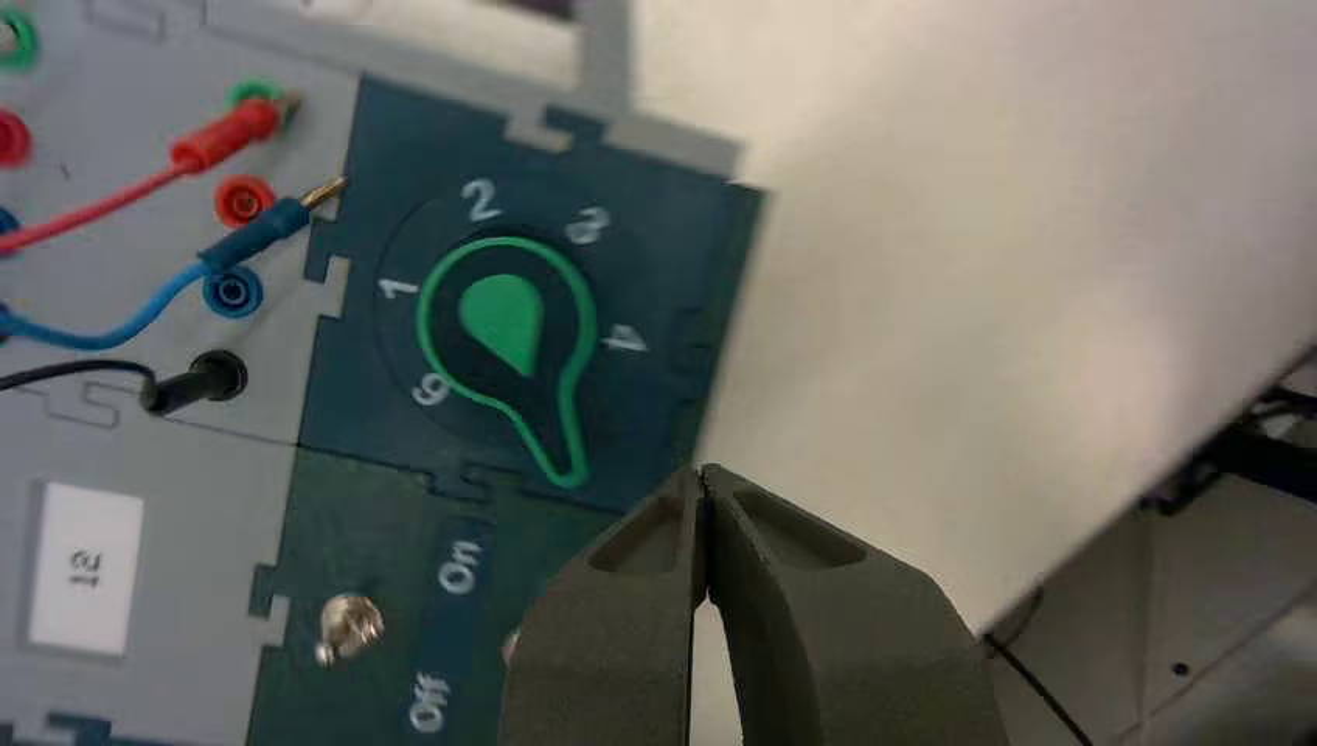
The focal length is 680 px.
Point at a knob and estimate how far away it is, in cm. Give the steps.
Location: (505, 327)
Endpoints: (481, 403), (590, 288)
Span in the image = √((590 − 481)² + (403 − 288)²) = 158 px
Real span ≈ 3.9 cm
Depth = focal length × real span / span in the image = 680 × 3.9 / 158 = 16.8 cm
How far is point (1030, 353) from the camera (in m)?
0.299
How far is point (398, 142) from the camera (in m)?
0.172
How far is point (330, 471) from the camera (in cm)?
18.7
